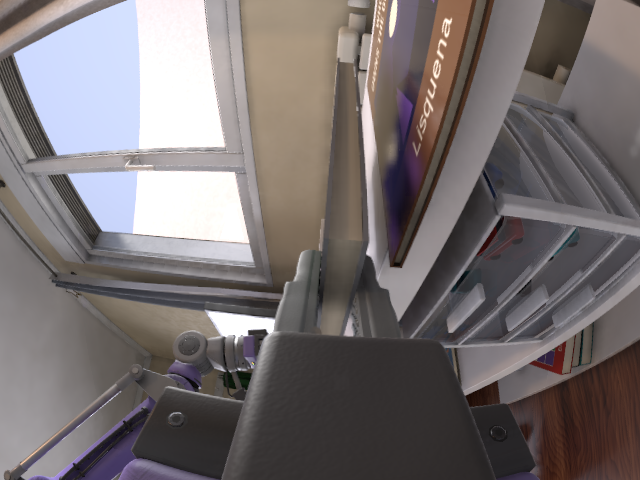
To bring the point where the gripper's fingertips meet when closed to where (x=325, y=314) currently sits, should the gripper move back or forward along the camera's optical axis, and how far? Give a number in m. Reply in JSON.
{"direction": "back", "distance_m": 0.019}

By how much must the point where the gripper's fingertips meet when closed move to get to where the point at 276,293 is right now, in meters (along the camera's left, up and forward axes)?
(0.220, -0.246, 1.304)

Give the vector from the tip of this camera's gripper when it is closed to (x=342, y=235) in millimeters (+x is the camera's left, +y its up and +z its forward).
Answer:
(1, 16, -64)

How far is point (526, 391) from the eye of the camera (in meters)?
0.76

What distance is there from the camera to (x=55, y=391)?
1.45 meters

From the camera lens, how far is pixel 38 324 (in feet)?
4.54

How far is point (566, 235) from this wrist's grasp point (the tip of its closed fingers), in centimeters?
19.9

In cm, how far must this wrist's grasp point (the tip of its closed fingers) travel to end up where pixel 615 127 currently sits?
41.6

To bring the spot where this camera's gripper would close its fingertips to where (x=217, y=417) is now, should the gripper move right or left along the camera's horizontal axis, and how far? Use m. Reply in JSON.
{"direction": "left", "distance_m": 0.029}

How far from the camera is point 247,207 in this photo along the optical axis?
1072 millimetres

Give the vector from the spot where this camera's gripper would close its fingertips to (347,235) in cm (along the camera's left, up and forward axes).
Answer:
(-0.1, 1.6, -6.4)

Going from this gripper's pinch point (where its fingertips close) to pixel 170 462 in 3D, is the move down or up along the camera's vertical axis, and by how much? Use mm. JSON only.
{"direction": "down", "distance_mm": 26}

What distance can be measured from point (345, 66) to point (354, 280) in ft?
0.58

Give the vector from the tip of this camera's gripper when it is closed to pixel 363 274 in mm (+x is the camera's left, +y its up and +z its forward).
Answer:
(-12, -2, -27)

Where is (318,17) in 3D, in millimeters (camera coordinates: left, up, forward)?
(3, 474, 536)

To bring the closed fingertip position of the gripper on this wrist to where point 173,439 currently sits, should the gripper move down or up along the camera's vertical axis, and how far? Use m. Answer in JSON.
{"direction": "down", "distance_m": 0.024}

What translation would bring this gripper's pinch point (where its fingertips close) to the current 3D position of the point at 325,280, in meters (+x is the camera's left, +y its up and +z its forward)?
(0.006, -0.002, -0.044)

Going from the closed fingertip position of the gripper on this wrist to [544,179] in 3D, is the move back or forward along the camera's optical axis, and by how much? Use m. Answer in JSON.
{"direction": "forward", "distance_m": 0.060}

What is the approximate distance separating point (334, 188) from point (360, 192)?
0.01 m

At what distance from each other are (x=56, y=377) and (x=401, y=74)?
8.543ft
